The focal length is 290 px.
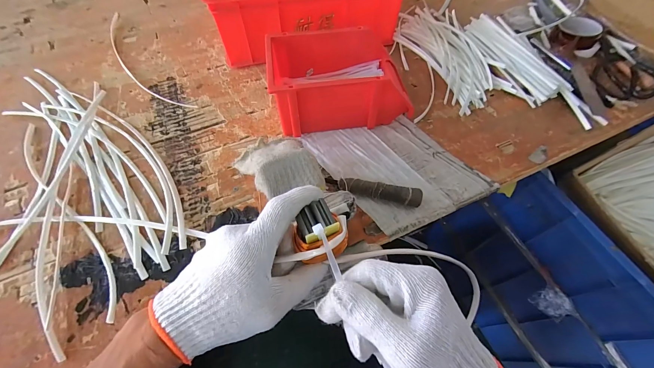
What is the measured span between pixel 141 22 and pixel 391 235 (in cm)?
82.6

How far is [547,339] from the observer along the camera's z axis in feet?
2.534

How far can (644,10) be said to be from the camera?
68.9cm

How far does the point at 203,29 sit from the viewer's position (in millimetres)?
728

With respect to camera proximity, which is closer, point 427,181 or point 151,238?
point 151,238

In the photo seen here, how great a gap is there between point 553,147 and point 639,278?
0.262 metres

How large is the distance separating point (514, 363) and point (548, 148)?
778 millimetres

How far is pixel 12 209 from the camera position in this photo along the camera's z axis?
0.453 metres

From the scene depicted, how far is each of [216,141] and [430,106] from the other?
42.7 centimetres

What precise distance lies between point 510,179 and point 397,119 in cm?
22.6

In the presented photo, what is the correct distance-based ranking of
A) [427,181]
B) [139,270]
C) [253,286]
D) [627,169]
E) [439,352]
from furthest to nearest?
[627,169] → [427,181] → [139,270] → [253,286] → [439,352]

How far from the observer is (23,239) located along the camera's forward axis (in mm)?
419

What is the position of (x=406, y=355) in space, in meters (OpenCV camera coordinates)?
(0.051, 0.110, 0.184)

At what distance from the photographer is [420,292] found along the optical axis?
0.209 m

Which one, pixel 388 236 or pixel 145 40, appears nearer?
pixel 388 236

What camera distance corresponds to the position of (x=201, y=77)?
24.75 inches

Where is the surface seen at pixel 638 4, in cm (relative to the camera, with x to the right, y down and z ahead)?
(74.3, -42.9, 68.2)

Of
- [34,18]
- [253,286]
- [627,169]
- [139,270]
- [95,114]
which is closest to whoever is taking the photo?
[253,286]

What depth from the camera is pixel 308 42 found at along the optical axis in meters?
0.540

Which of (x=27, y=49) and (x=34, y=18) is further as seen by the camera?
(x=34, y=18)

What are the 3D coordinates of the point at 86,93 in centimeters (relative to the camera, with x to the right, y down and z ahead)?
(-49.9, -18.8, 59.3)

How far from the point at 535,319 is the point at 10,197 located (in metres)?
1.196

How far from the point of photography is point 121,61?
652 millimetres
